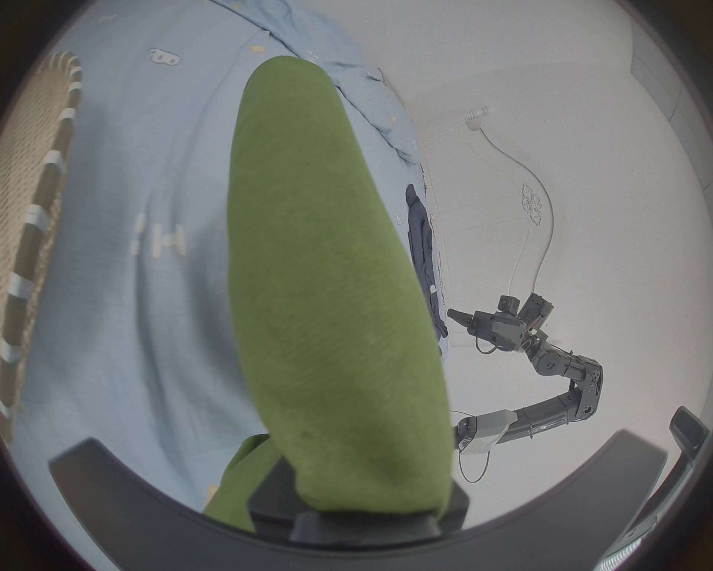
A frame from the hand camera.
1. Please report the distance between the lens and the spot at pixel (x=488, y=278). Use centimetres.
84.6 centimetres
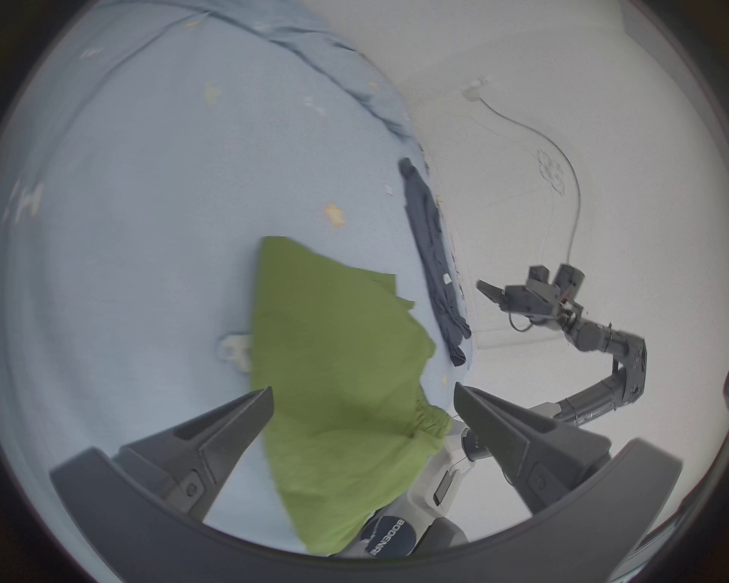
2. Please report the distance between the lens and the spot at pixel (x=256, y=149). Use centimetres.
17.2 centimetres
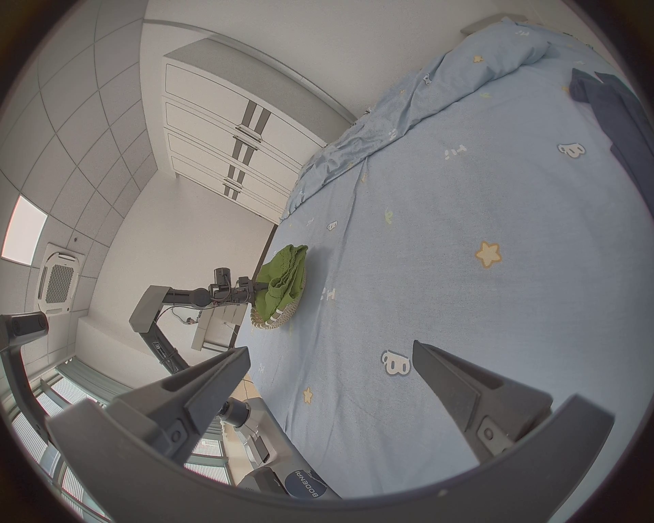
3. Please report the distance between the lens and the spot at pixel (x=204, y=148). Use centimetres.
135.2 centimetres
